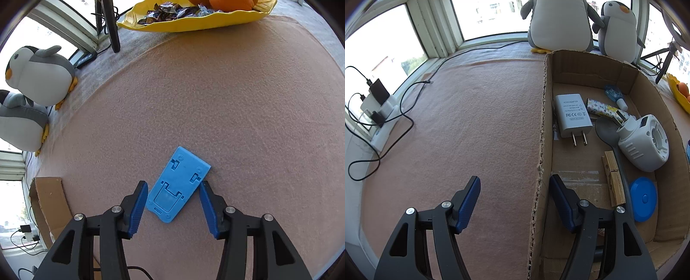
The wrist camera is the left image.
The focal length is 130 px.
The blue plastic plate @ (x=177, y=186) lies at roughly 125 mm from the camera.
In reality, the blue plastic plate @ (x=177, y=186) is 36 mm wide.
